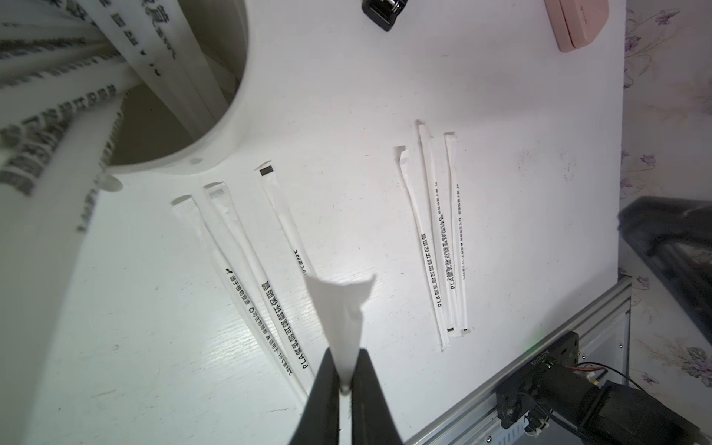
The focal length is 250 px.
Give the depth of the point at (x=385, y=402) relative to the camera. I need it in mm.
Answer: Somewhere near 69 mm.
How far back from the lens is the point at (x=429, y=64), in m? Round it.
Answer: Its depth is about 0.26 m.
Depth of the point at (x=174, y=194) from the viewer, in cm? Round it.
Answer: 18 cm from the camera.
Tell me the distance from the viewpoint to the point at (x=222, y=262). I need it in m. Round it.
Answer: It's about 0.20 m away.
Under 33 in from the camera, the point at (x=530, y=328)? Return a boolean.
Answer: True
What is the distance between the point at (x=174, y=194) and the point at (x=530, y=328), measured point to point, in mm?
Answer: Around 496 mm, point to point.
